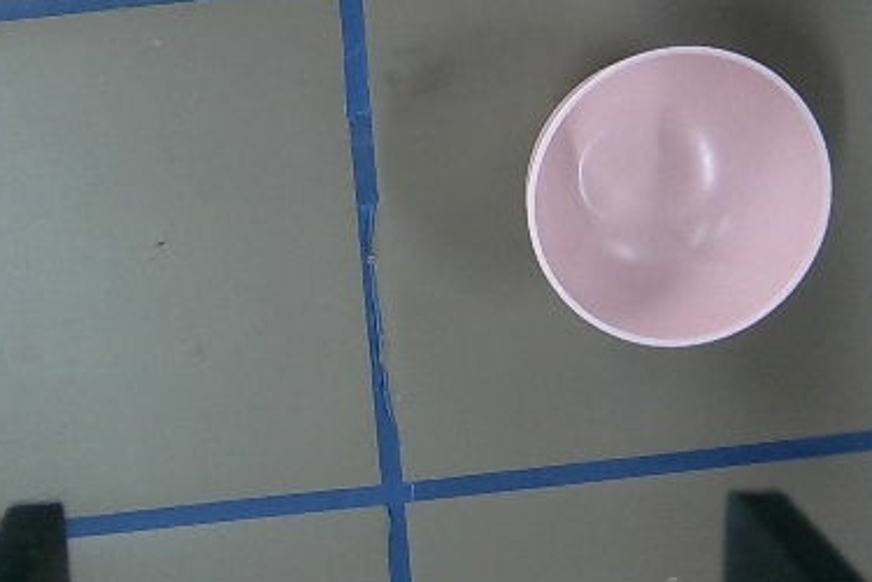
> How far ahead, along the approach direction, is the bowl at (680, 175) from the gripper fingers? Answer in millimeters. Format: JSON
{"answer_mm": 316}
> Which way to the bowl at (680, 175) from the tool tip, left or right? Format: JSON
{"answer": "right"}
